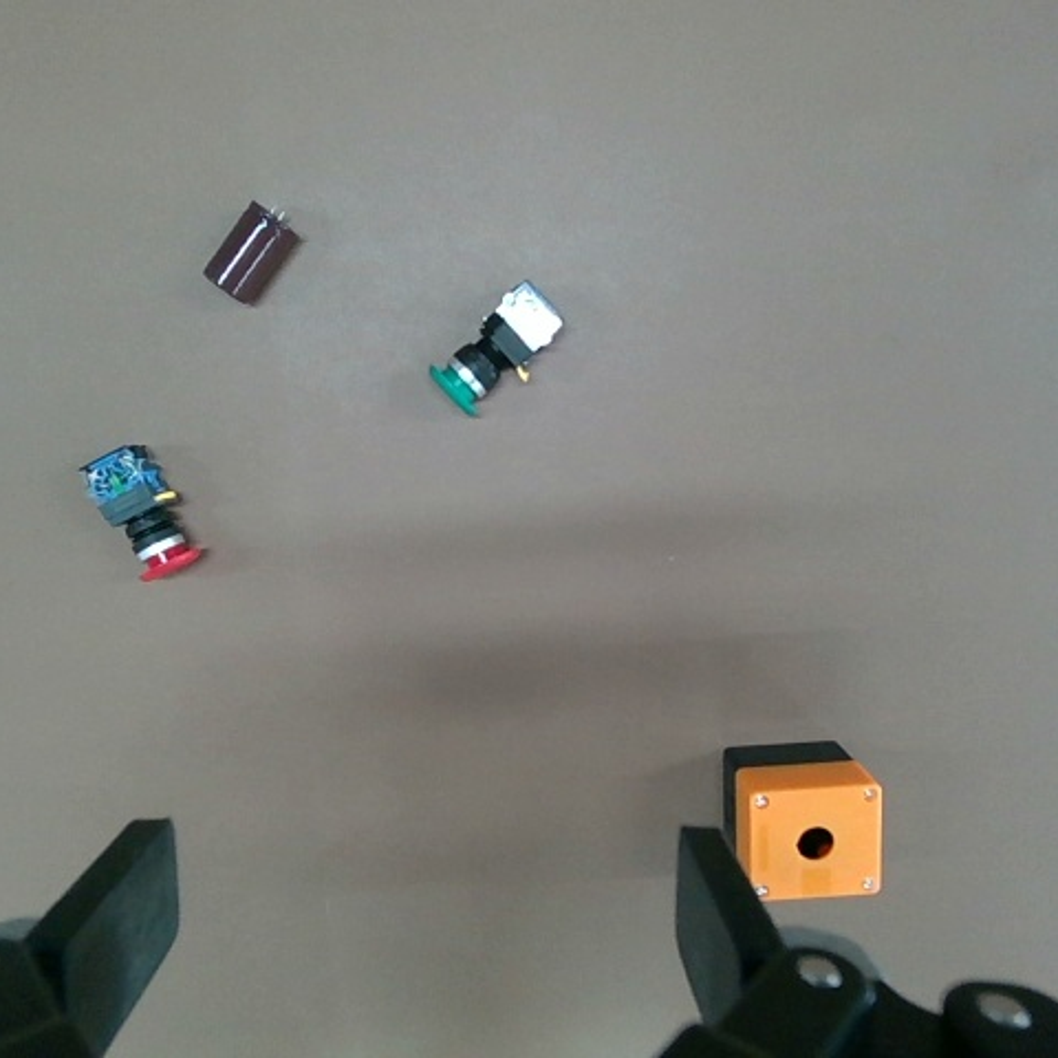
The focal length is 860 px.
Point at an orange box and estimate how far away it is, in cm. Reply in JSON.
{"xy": [805, 816], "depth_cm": 50.0}
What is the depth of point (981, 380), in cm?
51.2
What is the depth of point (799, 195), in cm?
49.4
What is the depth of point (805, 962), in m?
0.106
